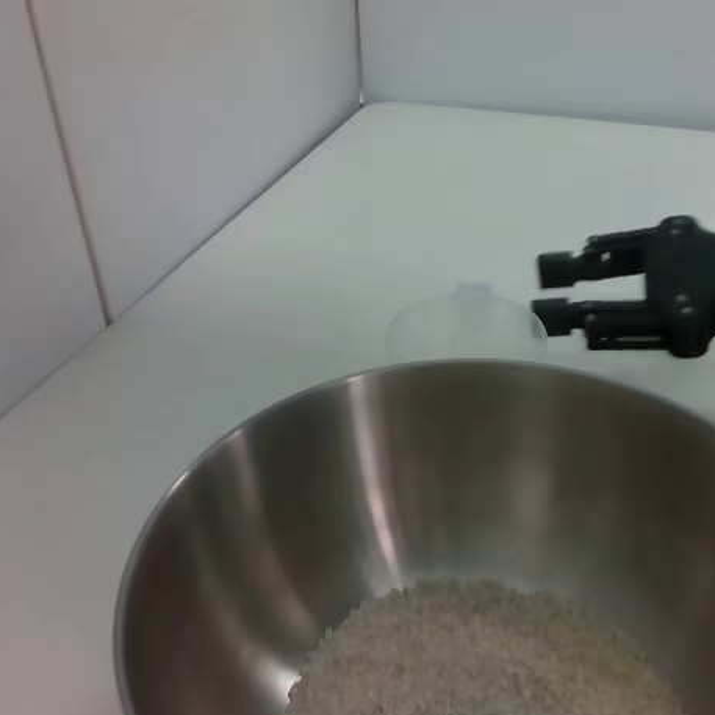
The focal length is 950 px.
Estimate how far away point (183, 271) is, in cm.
62.7
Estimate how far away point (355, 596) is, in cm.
38.2
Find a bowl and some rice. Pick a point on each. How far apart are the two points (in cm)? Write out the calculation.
Bowl: pixel (565, 484), depth: about 38.4 cm
Rice: pixel (454, 665), depth: about 36.2 cm
Difference in the image plane: about 8.1 cm
Depth difference = 38.4 - 36.2 = 2.2 cm
Straight-line distance = sqrt(difference in the image plane^2 + depth difference^2) = sqrt(8.1^2 + 2.2^2) = 8.4 cm
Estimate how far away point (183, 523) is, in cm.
32.7
